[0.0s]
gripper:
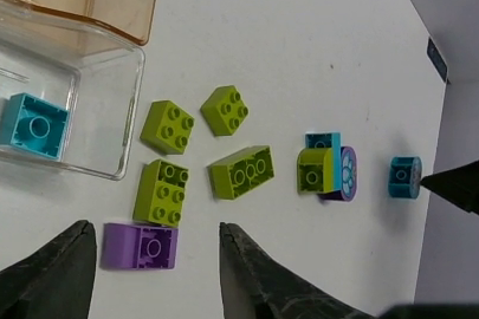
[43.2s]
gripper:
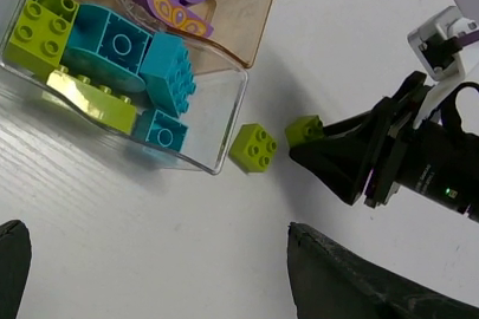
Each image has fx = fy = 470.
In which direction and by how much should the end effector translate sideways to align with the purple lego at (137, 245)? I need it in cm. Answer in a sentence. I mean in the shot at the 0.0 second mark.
For the fingers to line up with the purple lego at (137, 245), the hand should shift 2.1 centimetres to the left.
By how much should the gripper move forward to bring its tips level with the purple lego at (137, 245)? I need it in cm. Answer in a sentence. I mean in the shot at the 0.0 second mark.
Counting only the direction the gripper points, the purple lego at (137, 245) is ahead of the jaw tips by 9.4 centimetres.
